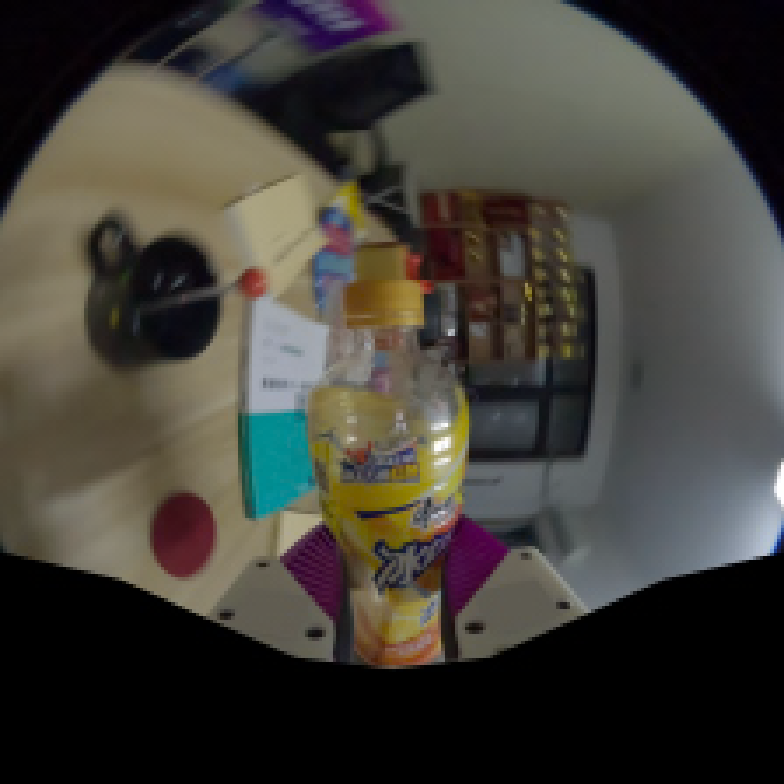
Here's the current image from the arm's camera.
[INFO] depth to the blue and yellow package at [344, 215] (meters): 0.544
